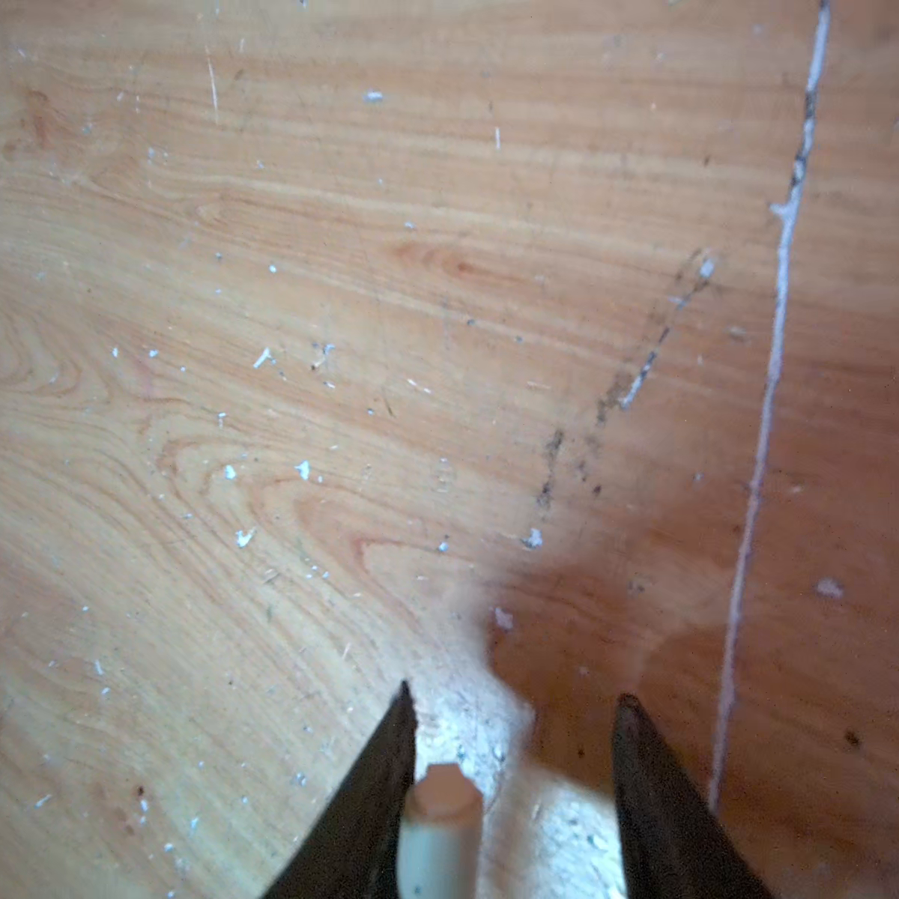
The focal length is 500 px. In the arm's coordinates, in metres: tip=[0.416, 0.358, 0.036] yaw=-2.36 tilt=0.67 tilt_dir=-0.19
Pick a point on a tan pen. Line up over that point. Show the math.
Tan pen: pixel (442, 825)
Where the gripper would land: (508, 722)
Error right in the picture ≈ 0.000 m
Error up in the picture ≈ -0.004 m
Picture right, in the arm's axes = (cos(yaw), sin(yaw)) = (cos(-2.36), sin(-2.36)) = (-0.710, -0.704)
Picture up, in the arm's axes = (-sin(yaw), cos(yaw)) = (0.704, -0.710)
Move = error right * picture right + error up * picture up = 0.000 * (-0.710, -0.704) + (-0.004) * (0.704, -0.710) = (-0.003, 0.003) m
New position = tip + move = (0.416, 0.358) + (-0.003, 0.003) = (0.413, 0.361) m
Length of the move = sqrt((-0.003)^2 + 0.003^2) = 0.004 m
Already lined up (within 0.02 m)? 0.004 < 0.02, so yes
